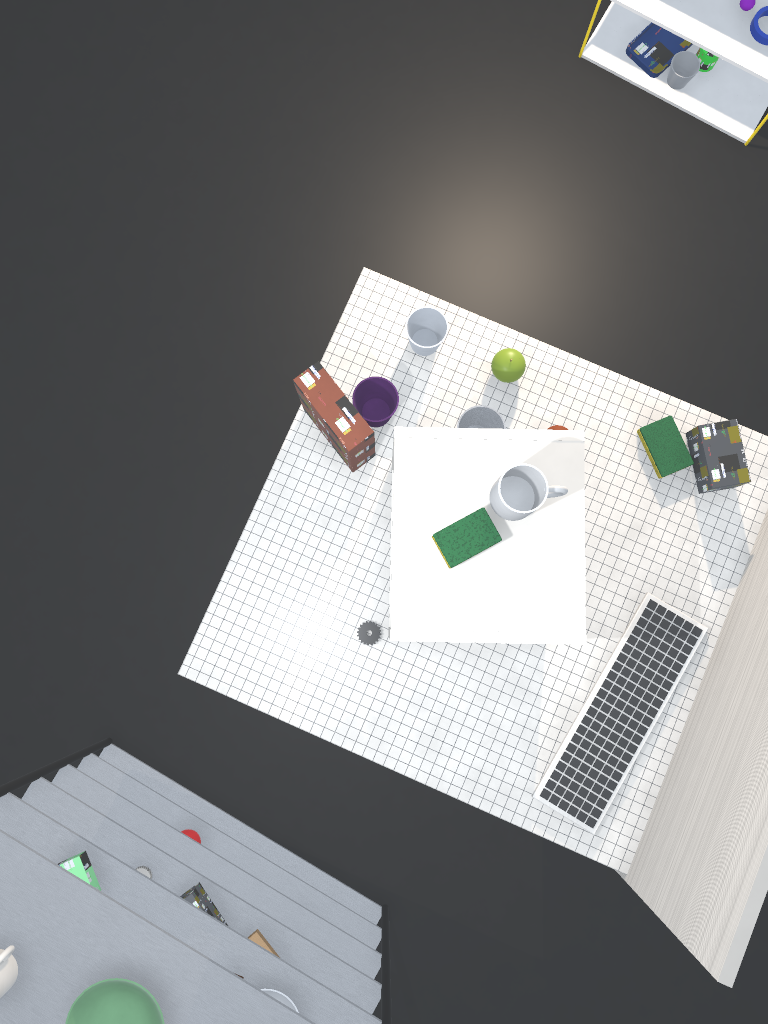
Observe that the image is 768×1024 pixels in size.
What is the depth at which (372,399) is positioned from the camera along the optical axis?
1.657 m

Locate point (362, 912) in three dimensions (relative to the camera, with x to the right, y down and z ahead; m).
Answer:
(-0.058, 1.076, 2.307)

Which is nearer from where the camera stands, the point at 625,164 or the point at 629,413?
the point at 629,413

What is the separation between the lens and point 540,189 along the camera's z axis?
2564mm

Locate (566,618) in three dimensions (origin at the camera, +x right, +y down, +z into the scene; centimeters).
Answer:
(27.6, 16.1, 129.9)

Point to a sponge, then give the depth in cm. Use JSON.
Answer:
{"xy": [665, 447], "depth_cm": 162.6}

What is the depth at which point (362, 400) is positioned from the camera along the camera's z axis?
1.631 metres

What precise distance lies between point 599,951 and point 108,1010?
1.368m

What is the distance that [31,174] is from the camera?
8.416ft

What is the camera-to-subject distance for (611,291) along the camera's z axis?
2527 millimetres

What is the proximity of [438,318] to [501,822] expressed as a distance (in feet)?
4.698

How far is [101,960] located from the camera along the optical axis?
1512 millimetres

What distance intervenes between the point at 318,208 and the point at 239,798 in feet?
5.617

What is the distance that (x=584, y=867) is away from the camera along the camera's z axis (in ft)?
7.650

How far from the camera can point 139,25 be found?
8.608 ft

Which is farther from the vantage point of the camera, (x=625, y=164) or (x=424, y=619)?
(x=625, y=164)

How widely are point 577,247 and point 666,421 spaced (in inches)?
43.20

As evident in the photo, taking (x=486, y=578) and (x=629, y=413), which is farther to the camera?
(x=629, y=413)
